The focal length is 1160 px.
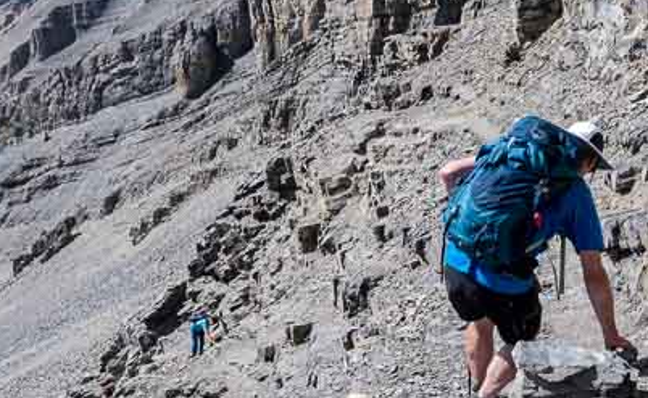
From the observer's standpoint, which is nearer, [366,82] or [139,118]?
[366,82]

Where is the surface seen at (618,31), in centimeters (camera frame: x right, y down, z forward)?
(481, -274, 1913)

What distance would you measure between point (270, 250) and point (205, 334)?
3286 mm

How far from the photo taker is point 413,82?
28359mm

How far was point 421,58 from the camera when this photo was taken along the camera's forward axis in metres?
30.0

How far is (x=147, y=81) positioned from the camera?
66.2m

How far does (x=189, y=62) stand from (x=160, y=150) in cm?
720

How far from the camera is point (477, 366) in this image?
748 cm

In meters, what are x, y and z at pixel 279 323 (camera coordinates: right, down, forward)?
(-0.74, 2.06, 19.32)

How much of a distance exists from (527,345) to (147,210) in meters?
40.1

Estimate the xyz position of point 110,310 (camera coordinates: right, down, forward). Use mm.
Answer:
(-6360, 3308, 34554)

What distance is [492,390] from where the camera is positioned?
733cm

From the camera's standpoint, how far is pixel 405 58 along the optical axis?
30.8 meters

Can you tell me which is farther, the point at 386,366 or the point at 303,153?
the point at 303,153

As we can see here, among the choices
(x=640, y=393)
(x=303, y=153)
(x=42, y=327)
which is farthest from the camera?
(x=42, y=327)

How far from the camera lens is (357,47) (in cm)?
3437

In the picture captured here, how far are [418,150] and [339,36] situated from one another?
1821 centimetres

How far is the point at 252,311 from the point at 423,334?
30.6ft

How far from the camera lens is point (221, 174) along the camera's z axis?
4283 cm

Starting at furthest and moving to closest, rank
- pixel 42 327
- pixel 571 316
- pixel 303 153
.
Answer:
pixel 42 327 > pixel 303 153 > pixel 571 316

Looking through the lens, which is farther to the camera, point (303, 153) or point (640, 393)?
point (303, 153)

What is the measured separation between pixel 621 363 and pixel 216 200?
33180 millimetres

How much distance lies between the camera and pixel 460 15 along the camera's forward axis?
101 feet
